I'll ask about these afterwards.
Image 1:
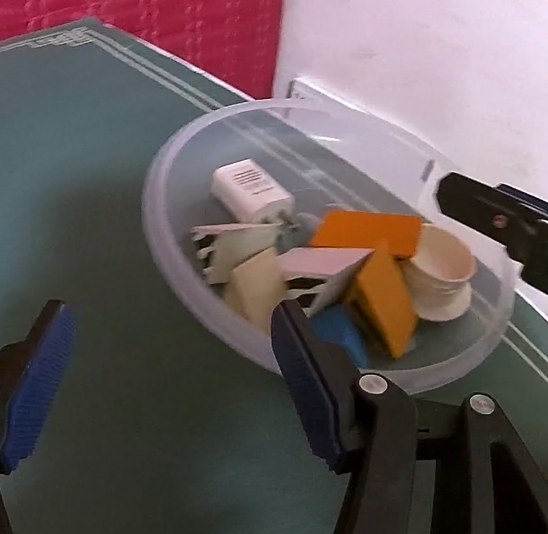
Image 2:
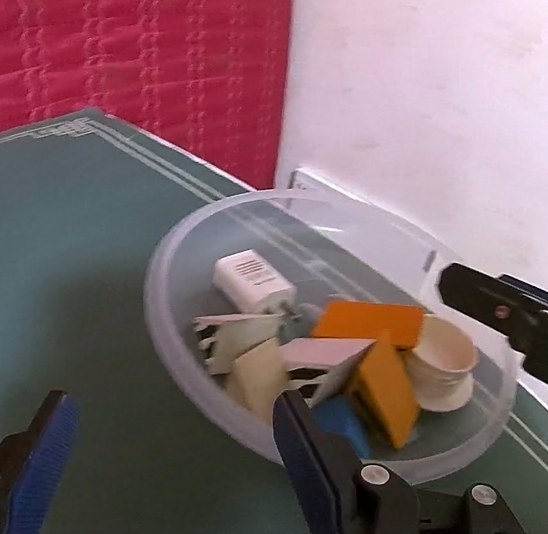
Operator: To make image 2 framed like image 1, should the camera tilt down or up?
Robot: down
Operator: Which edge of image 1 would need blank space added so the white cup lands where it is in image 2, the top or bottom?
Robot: top
